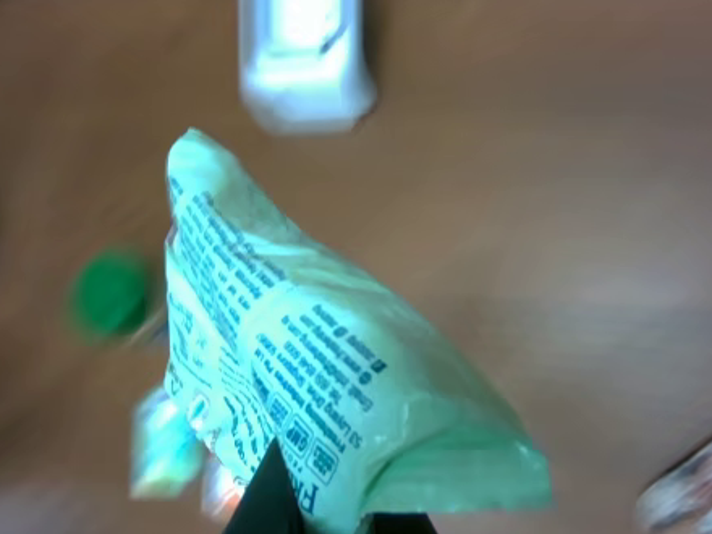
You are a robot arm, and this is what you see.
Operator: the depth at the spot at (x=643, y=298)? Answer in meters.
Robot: 0.339 meters
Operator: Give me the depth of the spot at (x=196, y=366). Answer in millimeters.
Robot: 114 millimeters
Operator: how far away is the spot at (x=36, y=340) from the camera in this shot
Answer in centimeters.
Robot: 52.0 centimeters
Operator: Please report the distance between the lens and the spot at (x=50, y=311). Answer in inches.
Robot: 20.5 inches
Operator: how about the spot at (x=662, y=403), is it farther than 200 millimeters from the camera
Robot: Yes
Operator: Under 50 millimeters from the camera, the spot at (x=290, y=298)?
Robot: No
